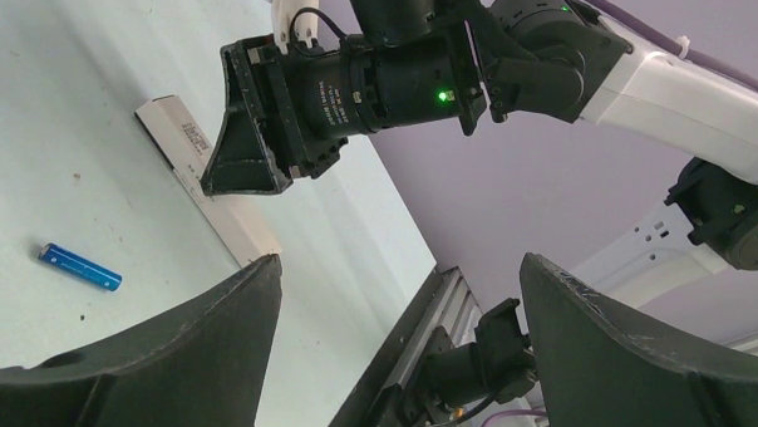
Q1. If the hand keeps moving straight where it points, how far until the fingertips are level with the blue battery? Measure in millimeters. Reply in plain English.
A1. Along the tool axis, the blue battery sits beyond the tool tip by 61 mm.

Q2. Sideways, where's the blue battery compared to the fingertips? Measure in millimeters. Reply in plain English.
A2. For the fingers to line up with the blue battery, the hand should shift 182 mm to the left.

